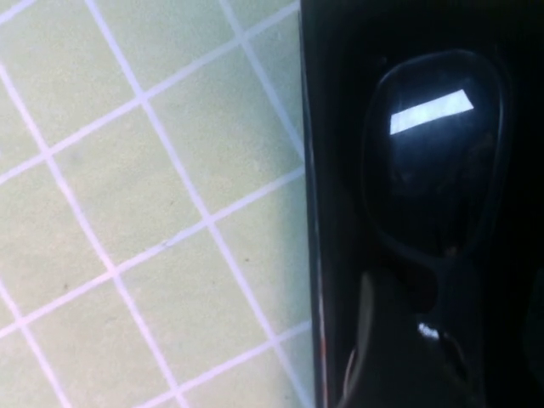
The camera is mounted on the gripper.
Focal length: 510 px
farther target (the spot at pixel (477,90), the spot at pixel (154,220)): spot at pixel (154,220)
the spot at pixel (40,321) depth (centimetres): 19.0
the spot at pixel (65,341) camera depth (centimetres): 19.0
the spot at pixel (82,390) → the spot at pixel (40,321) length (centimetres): 2.9
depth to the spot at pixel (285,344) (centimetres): 18.1
